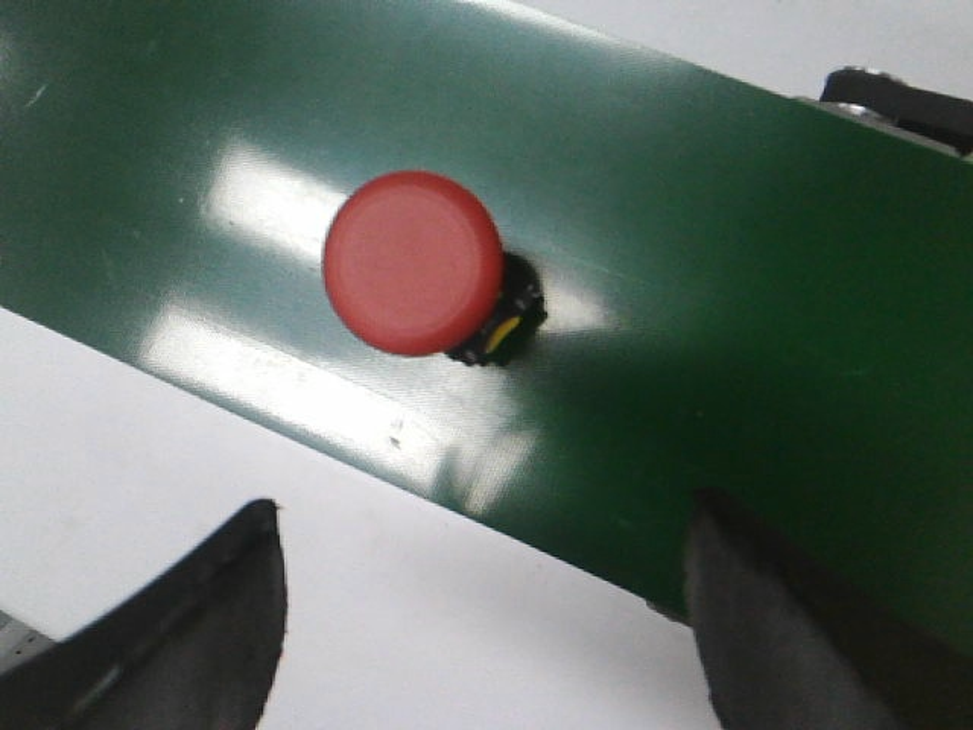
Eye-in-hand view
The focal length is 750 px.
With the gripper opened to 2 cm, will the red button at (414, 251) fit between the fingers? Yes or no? No.
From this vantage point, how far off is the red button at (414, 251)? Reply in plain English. The estimated depth of the red button at (414, 251) from the camera is 144 mm.
